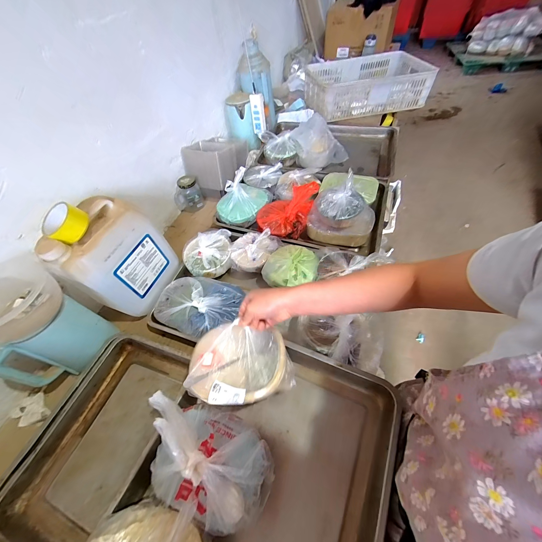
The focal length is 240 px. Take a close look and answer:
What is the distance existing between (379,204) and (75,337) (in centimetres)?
100.1

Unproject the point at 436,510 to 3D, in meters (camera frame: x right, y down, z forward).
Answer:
(0.141, 0.204, 0.203)

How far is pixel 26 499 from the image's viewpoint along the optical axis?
0.474m

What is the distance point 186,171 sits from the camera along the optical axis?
0.953 metres

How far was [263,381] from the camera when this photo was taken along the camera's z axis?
0.398m

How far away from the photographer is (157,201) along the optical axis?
877 millimetres

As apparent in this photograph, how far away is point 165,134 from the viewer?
2.796ft

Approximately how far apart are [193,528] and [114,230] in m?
0.574

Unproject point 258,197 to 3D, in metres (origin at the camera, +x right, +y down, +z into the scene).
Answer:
(-0.045, -0.266, 0.863)

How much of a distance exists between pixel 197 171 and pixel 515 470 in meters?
1.069

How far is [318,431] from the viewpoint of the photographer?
443mm

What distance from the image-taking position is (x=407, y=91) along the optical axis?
4.135ft

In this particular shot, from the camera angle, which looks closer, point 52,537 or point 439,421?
point 439,421

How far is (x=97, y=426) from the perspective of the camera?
1.778ft

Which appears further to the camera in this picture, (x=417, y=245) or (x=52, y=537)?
(x=417, y=245)

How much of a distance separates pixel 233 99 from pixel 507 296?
1.201 m

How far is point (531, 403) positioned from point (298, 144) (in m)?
1.069

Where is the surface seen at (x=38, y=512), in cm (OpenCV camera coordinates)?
(-45.8, 47.6, 47.0)

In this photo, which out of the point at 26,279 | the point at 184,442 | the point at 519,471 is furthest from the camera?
the point at 26,279

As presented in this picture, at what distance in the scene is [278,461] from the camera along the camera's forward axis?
0.424 metres

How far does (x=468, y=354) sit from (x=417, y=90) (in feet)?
4.620

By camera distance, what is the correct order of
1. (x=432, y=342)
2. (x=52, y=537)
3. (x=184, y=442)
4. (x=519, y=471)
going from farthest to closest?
(x=432, y=342)
(x=52, y=537)
(x=184, y=442)
(x=519, y=471)
